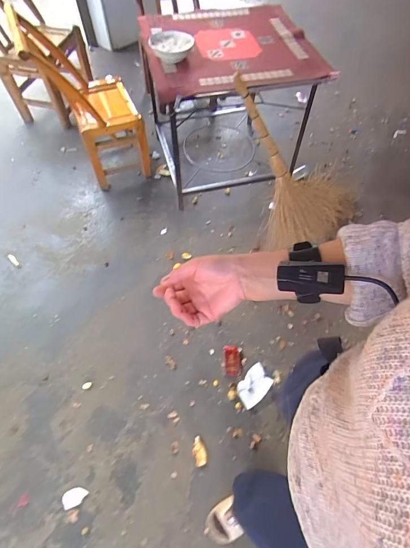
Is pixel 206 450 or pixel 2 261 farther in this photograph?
pixel 2 261

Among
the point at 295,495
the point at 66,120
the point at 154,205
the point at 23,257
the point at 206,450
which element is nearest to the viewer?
the point at 295,495

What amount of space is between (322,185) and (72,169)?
4.527ft

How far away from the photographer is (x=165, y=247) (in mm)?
1604

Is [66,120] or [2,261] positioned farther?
[66,120]

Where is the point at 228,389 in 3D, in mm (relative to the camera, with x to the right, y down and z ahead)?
(87, 423, 1255)

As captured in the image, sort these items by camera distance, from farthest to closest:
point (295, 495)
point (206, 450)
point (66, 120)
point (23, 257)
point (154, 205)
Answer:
1. point (66, 120)
2. point (154, 205)
3. point (23, 257)
4. point (206, 450)
5. point (295, 495)

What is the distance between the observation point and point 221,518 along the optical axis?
1.049 metres

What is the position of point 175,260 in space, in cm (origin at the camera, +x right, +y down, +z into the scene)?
(-13.3, -6.5, 153.9)

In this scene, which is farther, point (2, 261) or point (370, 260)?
point (2, 261)

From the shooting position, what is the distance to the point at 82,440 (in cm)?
117.8

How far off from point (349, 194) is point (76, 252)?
4.518 feet

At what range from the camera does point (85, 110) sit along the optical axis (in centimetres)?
148.3

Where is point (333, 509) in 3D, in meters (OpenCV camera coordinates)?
(0.109, 0.200, 0.292)

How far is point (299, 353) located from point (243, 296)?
1009 millimetres

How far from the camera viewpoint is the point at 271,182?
5.589 ft

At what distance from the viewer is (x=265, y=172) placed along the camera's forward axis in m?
1.739

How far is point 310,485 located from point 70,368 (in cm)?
114.8

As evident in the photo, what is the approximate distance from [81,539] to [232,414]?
574mm

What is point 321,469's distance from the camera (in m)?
0.322

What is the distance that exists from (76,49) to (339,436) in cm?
267.1

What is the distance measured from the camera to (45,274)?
1.540 metres

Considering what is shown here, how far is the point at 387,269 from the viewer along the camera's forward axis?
34.8cm
